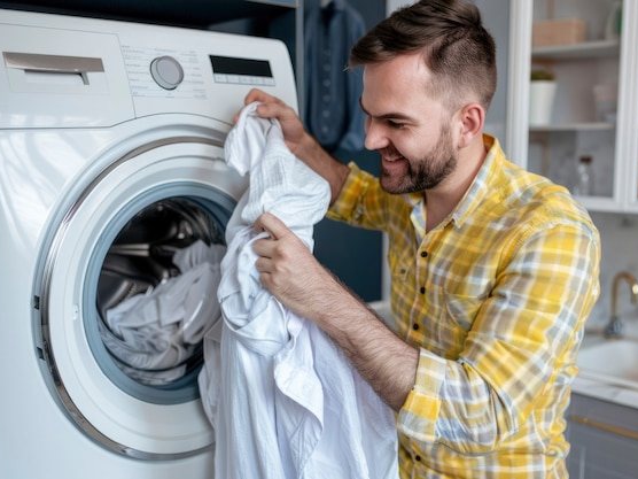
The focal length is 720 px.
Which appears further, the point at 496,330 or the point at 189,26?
the point at 189,26

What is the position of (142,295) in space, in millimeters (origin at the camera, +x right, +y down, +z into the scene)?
(-384, 123, 1567)

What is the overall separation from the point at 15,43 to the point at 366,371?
2.53ft

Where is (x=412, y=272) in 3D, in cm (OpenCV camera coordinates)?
(19, 7, 147)

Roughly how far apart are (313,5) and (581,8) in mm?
954

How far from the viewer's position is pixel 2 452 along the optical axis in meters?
1.18

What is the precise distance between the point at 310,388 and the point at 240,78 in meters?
0.62

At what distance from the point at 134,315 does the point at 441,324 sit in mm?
651

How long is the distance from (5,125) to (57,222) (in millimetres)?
171

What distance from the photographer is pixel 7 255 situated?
1.14 metres

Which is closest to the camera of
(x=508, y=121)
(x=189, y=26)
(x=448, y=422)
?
(x=448, y=422)

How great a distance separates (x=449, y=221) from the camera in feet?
4.47

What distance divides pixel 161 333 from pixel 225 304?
1.11 feet

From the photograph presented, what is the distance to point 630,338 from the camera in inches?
95.3

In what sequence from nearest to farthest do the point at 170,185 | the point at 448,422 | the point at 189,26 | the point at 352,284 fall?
the point at 448,422
the point at 170,185
the point at 189,26
the point at 352,284

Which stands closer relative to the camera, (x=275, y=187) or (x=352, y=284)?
(x=275, y=187)

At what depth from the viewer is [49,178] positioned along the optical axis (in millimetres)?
1157

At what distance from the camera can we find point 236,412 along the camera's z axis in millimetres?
1292

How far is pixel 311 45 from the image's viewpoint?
2561 millimetres

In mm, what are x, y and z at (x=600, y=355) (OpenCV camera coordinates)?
(924, 380, 2330)

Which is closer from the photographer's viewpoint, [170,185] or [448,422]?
[448,422]

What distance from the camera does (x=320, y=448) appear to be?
129 centimetres

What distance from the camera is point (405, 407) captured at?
1.13 m
